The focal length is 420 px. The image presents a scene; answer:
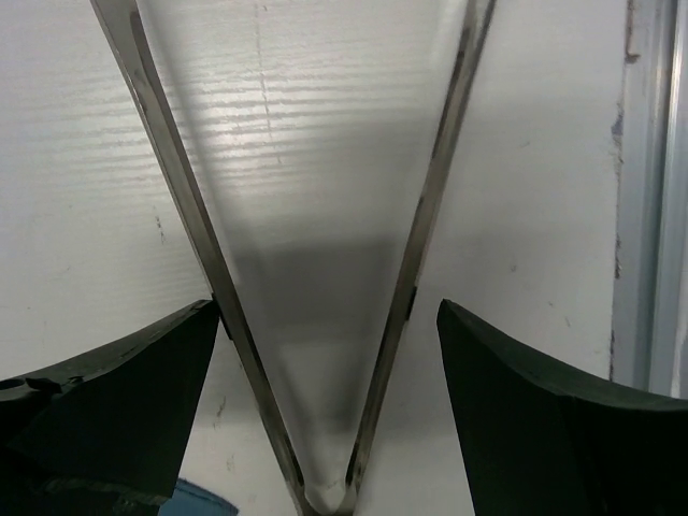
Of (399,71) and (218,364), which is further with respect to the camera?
(218,364)

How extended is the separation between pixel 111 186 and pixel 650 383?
237mm

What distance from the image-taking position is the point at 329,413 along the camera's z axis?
0.18 m

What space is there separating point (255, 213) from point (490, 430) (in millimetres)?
105

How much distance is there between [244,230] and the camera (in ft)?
0.51

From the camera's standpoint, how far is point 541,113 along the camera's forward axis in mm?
150

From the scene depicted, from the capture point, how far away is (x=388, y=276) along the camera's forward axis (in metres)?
0.16

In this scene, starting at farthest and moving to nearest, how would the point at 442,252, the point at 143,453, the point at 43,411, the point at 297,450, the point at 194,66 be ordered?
the point at 297,450 → the point at 442,252 → the point at 194,66 → the point at 143,453 → the point at 43,411

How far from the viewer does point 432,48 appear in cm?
14.2

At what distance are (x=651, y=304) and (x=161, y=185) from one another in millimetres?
201

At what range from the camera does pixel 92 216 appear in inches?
5.98

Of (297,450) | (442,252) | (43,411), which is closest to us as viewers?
(43,411)

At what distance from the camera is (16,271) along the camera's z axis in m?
0.16

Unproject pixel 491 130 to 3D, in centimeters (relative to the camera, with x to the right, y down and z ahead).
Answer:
(5.3, -4.8, 15.1)

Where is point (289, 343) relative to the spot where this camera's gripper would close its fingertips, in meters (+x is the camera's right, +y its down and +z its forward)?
(-0.016, 0.015, 0.019)

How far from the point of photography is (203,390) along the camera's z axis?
0.17 meters

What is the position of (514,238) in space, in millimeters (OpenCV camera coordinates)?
(65, -10, 162)

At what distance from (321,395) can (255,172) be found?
9.4 cm

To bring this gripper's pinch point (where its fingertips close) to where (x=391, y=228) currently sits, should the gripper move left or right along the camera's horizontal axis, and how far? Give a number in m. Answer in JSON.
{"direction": "right", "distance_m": 0.024}

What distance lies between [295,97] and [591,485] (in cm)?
13.4

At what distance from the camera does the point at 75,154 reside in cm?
14.6

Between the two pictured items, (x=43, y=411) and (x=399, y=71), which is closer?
(x=43, y=411)

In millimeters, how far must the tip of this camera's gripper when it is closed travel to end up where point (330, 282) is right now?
17

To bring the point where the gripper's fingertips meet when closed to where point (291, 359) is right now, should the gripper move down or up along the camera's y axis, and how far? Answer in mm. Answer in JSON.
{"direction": "down", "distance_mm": 22}

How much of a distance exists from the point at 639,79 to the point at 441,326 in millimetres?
113

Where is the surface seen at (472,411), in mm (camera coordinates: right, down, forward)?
(35, 40, 113)
